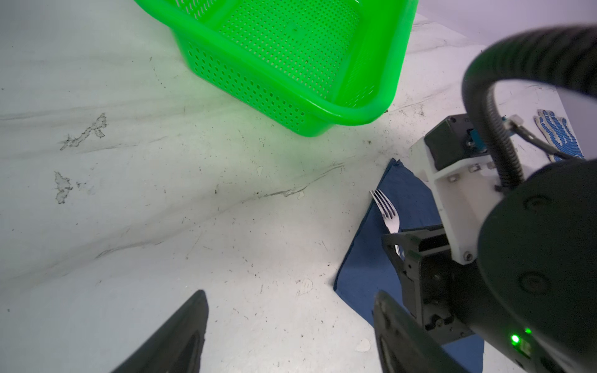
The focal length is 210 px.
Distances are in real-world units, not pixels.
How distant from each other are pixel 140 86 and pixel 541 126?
77.0 cm

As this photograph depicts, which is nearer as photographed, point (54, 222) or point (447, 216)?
point (447, 216)

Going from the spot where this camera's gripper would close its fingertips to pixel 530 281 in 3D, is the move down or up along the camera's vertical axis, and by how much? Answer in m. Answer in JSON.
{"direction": "up", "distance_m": 0.025}

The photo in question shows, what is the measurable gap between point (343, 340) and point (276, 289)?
86mm

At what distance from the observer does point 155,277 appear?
0.614 feet

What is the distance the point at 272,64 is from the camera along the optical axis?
0.29 meters

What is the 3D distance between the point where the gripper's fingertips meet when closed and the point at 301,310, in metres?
0.14

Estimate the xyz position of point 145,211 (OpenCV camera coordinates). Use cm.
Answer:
(-14.1, 2.5, 20.0)

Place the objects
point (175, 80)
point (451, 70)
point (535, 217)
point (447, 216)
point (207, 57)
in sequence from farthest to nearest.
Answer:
point (451, 70) → point (175, 80) → point (207, 57) → point (447, 216) → point (535, 217)

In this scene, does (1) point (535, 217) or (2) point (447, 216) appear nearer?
(1) point (535, 217)

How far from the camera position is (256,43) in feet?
0.97

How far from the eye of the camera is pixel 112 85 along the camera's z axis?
0.744 ft

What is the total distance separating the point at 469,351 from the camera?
0.25 m

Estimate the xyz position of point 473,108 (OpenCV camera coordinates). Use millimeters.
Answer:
(72, -28, 84)

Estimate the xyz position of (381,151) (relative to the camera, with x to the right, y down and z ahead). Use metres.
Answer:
(0.131, -0.045, 0.311)

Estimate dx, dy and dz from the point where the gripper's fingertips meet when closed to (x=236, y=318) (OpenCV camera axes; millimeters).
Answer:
(-52, 67, 101)

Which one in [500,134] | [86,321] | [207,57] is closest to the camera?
[500,134]

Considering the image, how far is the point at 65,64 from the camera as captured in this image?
21.9cm

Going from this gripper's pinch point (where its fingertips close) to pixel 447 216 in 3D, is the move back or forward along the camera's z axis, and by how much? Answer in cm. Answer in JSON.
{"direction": "forward", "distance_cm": 5.1}

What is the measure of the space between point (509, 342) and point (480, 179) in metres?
0.09

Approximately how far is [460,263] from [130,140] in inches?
11.91

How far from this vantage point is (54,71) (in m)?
0.21

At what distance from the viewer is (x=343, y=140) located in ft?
0.97

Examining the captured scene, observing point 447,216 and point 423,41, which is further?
point 423,41

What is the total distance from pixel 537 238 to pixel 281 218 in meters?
0.20

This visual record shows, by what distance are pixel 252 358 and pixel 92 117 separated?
269 millimetres

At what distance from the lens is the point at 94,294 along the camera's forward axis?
17.2 cm
